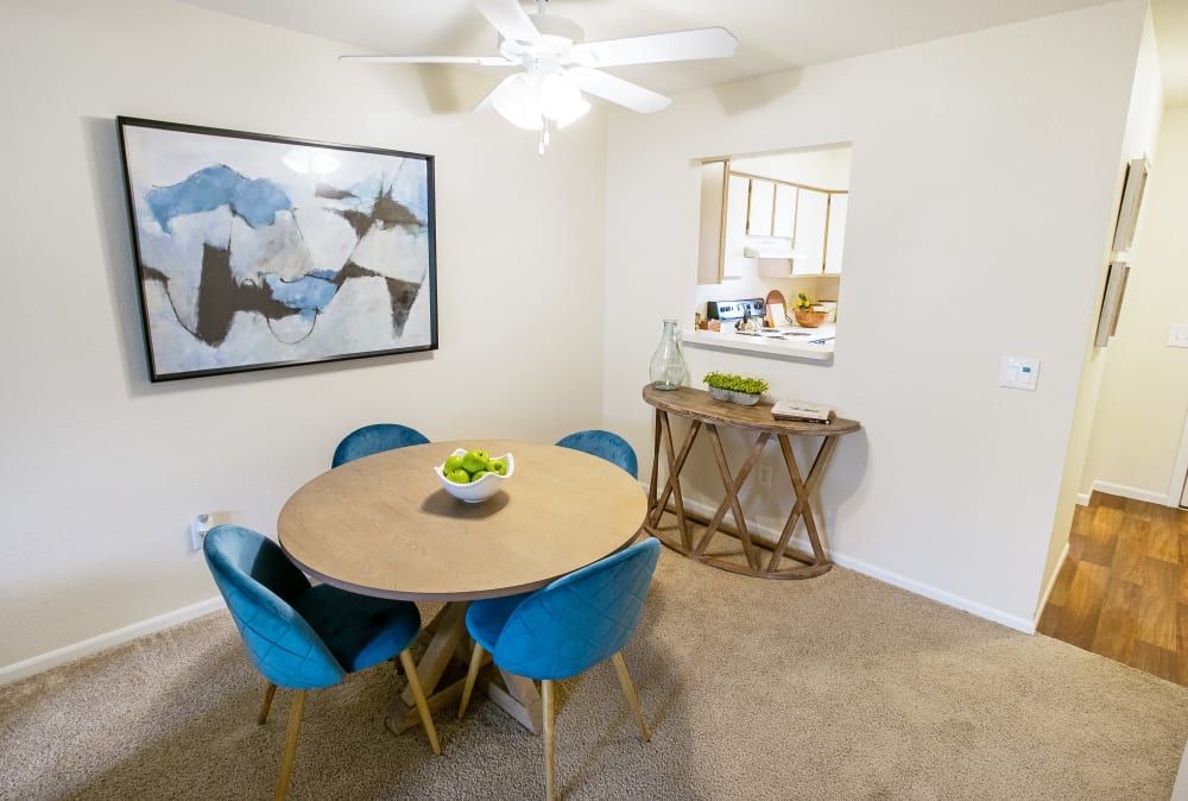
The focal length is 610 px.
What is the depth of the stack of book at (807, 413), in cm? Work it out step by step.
Opposite edges: (771, 409), (835, 414)
True size ≈ 28.7 cm
Size in pixels = sqrt((835 - 771)^2 + (414 - 409)^2) = 64 px
Distance from the camera = focal length * true size / size in pixels = 610 * 28.7 / 64 = 273.5 cm
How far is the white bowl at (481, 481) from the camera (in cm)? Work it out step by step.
Opposite edges: (435, 471), (513, 471)
True size ≈ 23.4 cm
Size in pixels = 513 - 435 = 78 px
Distance from the camera = focal length * true size / size in pixels = 610 * 23.4 / 78 = 183.0 cm
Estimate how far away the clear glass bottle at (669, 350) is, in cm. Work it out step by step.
Opposite edges: (663, 320), (677, 389)
True size ≈ 38.1 cm
Size in pixels = sqrt((677 - 663)^2 + (389 - 320)^2) = 70 px
Distance from the camera = focal length * true size / size in pixels = 610 * 38.1 / 70 = 332.0 cm
